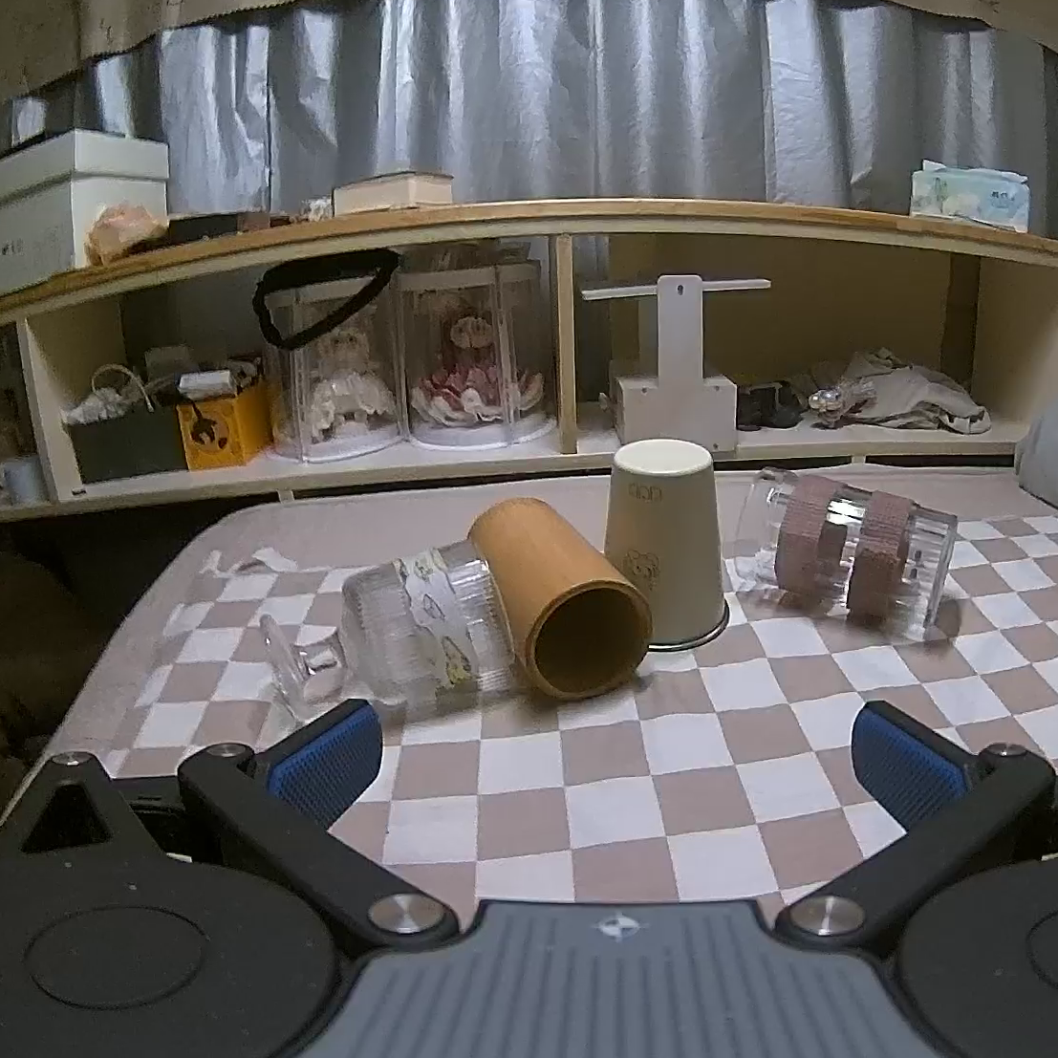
How wide is the tan cardboard tube at [541, 560] from the gripper's point of view, in meters? Answer in JSON.
Answer:
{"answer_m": 0.060}
Which is closer to where the photo was taken from, the tan cardboard tube at [541, 560] or the checkered cloth? Answer in JSON.
Answer:
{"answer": "checkered cloth"}
Estimate the real-world distance between the checkered cloth at [705, 780] and the tan cardboard tube at [541, 560]. In meters, please. Answer in JSON.
Answer:
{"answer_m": 0.141}
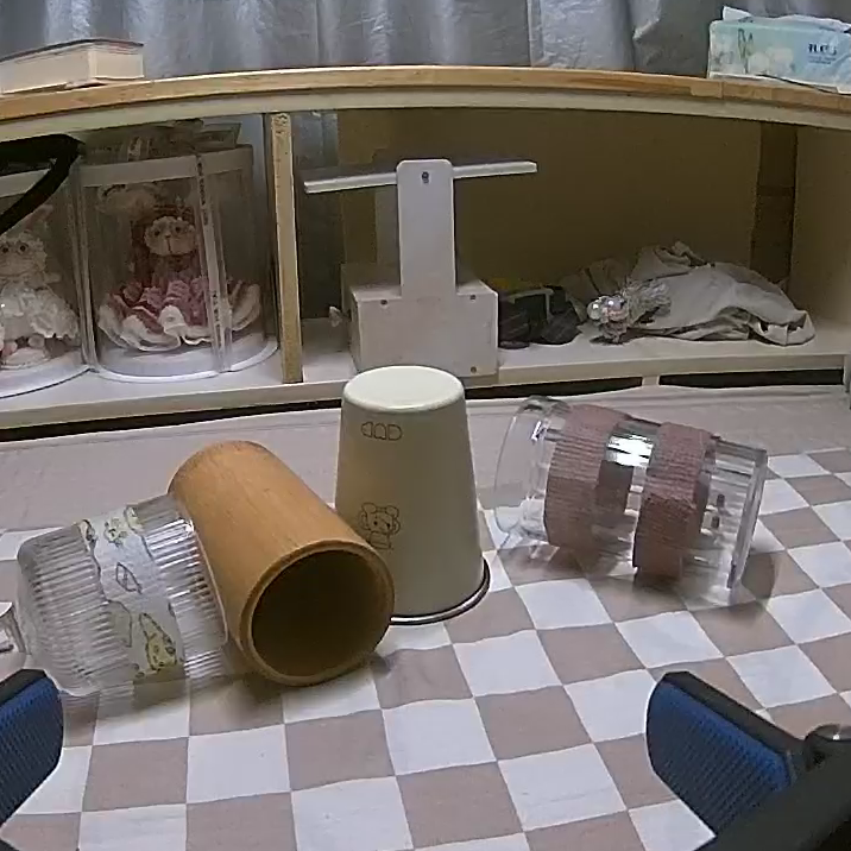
Which is closer to where the photo was taken from, the tan cardboard tube at [307, 593] or the checkered cloth at [472, 776]? Answer in JSON.
Answer:
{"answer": "checkered cloth"}
Estimate the real-world distance between the checkered cloth at [472, 776] and the tan cardboard tube at [307, 593]. In meters, please. Answer in JSON.
Answer:
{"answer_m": 0.122}
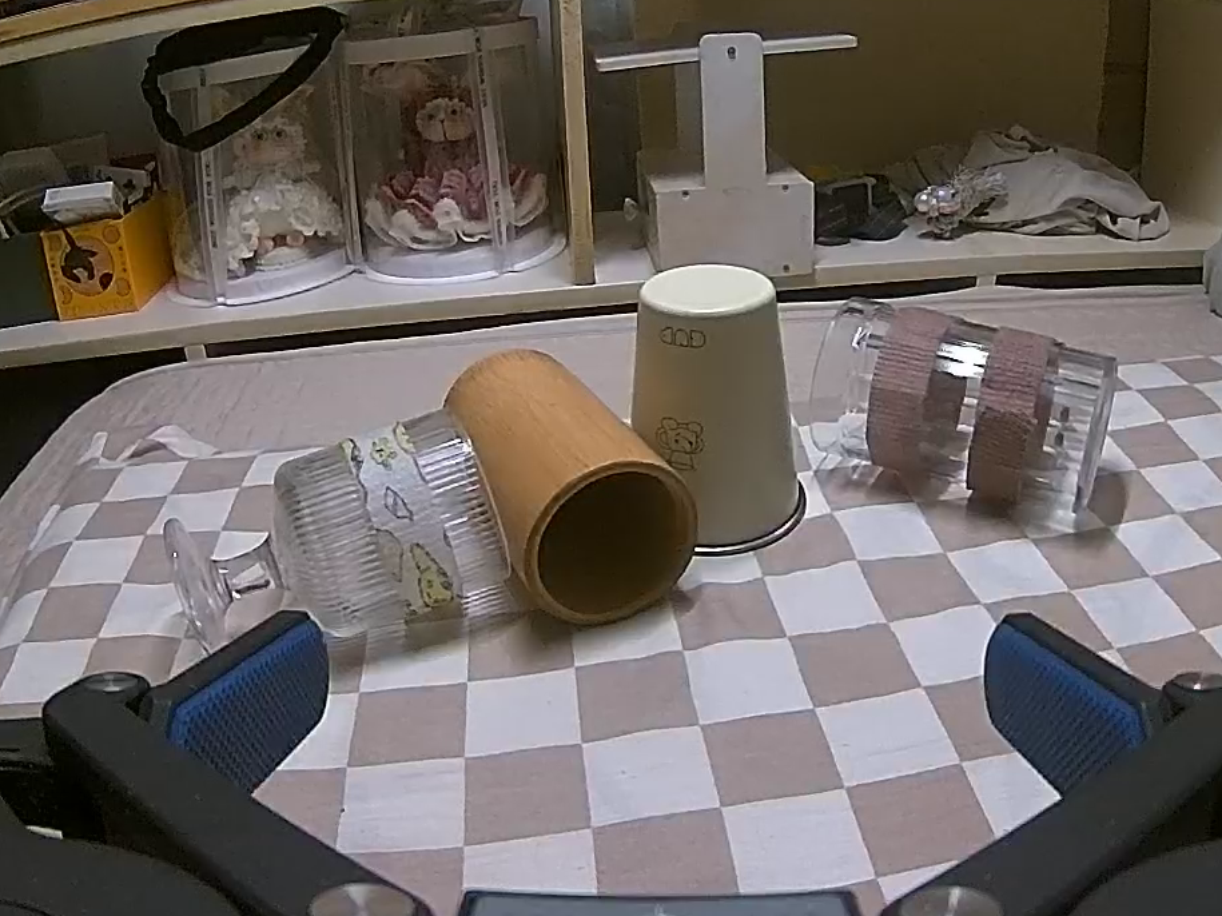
Which is closer to where the photo was taken from, the tan cardboard tube at [558, 429] or the checkered cloth? Answer in JSON.
Answer:
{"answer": "checkered cloth"}
Estimate the real-world distance between the checkered cloth at [788, 724] and the tan cardboard tube at [558, 429]. In meters, please. Answer in JSON.
Answer:
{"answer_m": 0.141}
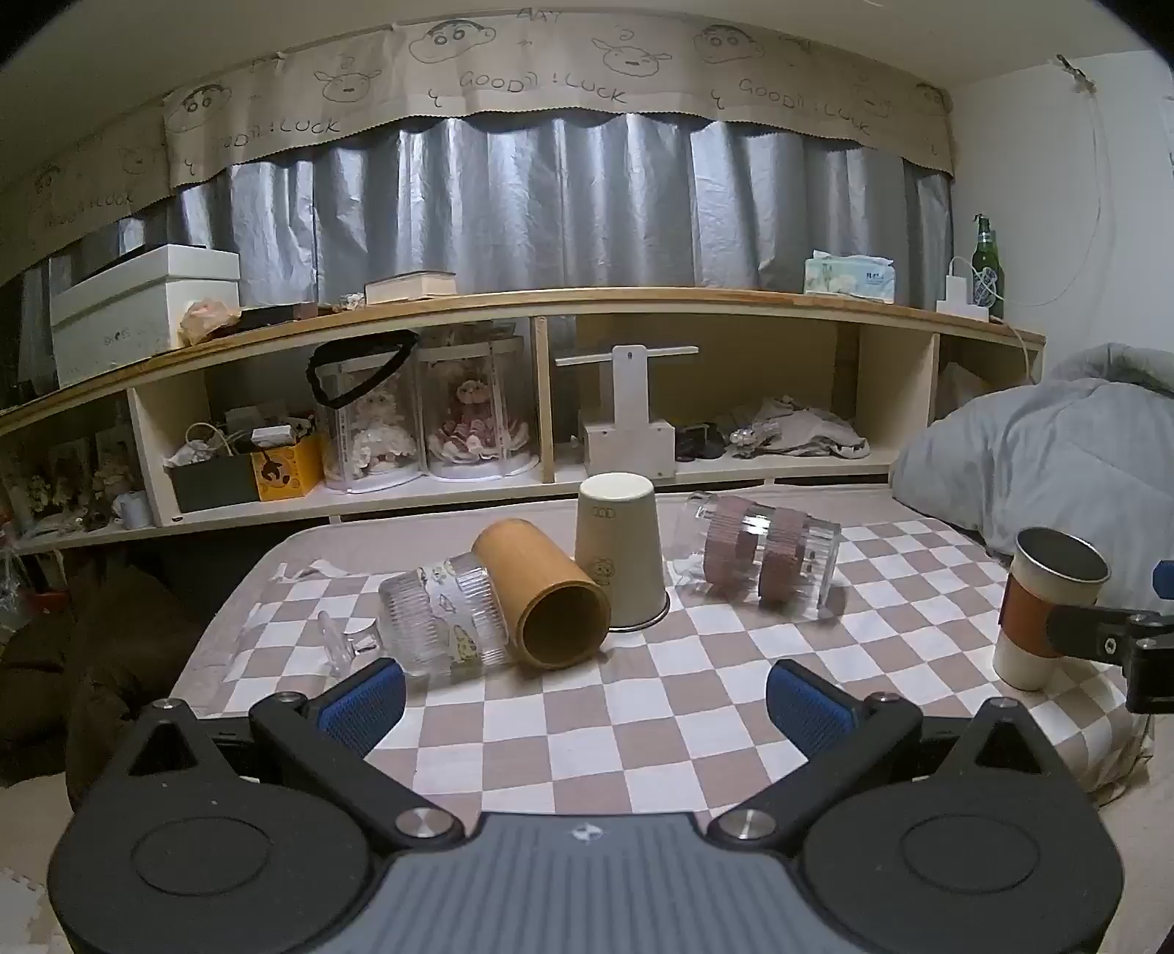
Which is closer to where the photo was taken from, the tan cardboard tube at [556, 627] or the checkered cloth? Answer in JSON.
Answer:
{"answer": "checkered cloth"}
Estimate the real-world distance between the checkered cloth at [662, 723] and the tan cardboard tube at [556, 627]. In meters, please. Answer in JSON.
Answer:
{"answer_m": 0.113}
